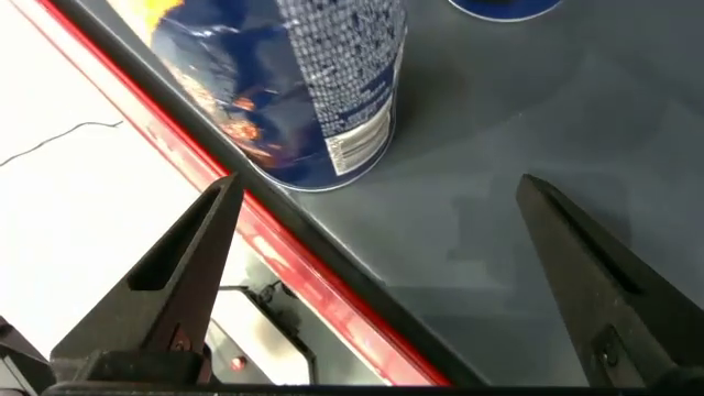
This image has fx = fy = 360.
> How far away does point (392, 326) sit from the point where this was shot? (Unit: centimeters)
13.9 cm
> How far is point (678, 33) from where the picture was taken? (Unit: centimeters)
15.2 cm
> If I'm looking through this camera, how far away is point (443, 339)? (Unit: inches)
5.1 in
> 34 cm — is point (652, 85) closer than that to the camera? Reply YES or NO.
YES
